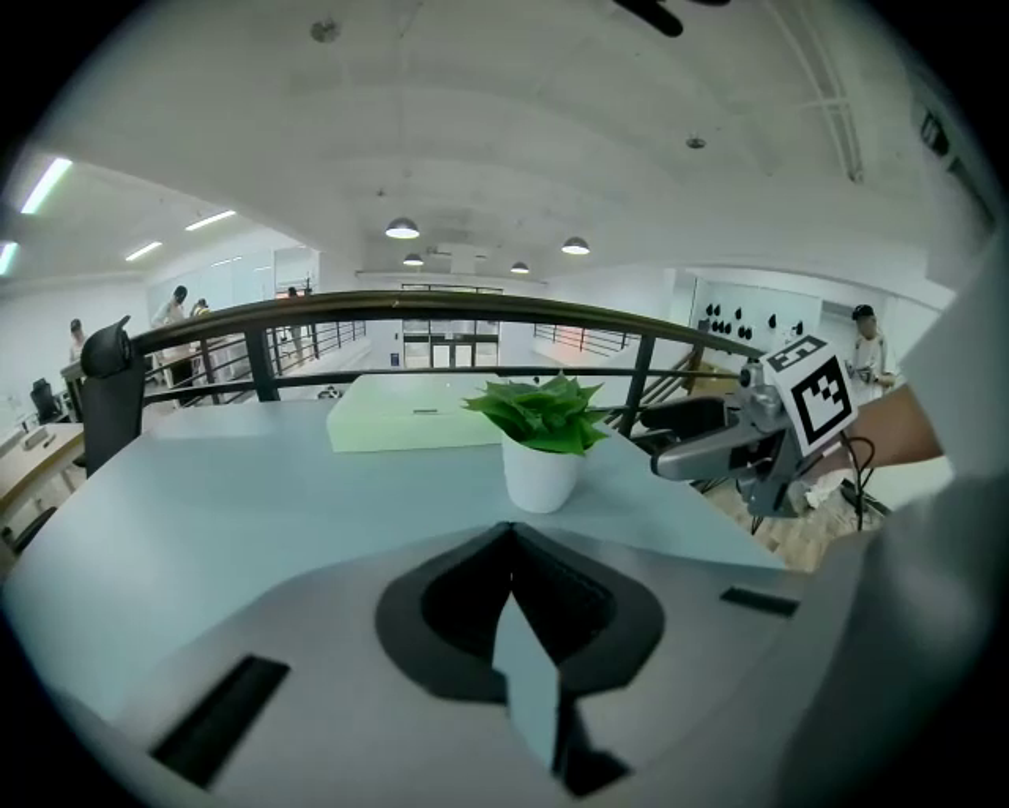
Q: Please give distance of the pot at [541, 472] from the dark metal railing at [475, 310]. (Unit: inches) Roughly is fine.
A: 21 inches
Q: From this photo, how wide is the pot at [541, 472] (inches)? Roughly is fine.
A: 3 inches
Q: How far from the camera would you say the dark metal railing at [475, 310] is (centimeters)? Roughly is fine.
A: 64 centimeters
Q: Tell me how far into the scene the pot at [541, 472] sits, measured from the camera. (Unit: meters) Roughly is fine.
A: 0.24 meters
